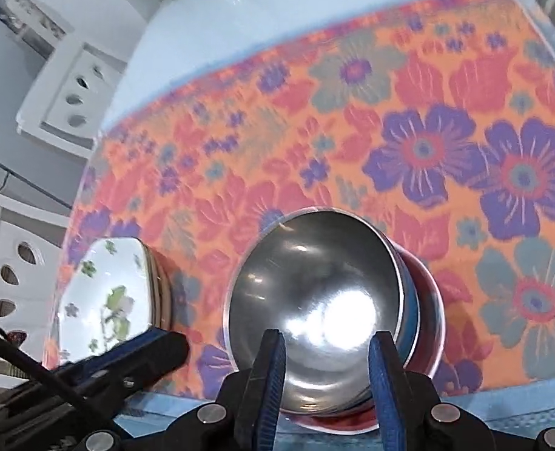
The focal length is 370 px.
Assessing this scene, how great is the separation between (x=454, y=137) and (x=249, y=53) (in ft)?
1.18

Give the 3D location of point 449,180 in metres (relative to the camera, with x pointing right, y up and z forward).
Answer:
(0.146, 0.040, 0.296)

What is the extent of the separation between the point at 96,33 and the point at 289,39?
77.5 centimetres

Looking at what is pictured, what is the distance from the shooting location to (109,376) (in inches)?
5.72

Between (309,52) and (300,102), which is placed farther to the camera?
(309,52)

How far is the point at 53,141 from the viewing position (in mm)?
708

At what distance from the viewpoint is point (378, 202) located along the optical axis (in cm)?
32.3

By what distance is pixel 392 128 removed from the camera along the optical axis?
1.141ft

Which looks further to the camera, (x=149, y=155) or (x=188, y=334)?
(x=149, y=155)

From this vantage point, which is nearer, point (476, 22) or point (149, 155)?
point (476, 22)

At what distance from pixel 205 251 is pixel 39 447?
31.4 cm

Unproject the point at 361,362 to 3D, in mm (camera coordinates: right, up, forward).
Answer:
(46, -76, 195)

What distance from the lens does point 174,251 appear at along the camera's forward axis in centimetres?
42.6

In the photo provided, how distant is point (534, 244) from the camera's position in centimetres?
23.8

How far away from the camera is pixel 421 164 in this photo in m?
0.32

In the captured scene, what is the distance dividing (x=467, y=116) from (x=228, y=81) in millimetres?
347

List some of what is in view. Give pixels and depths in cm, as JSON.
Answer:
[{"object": "flowered cloth", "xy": [440, 108], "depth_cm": 33.0}]

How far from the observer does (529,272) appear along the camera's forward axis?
0.23m
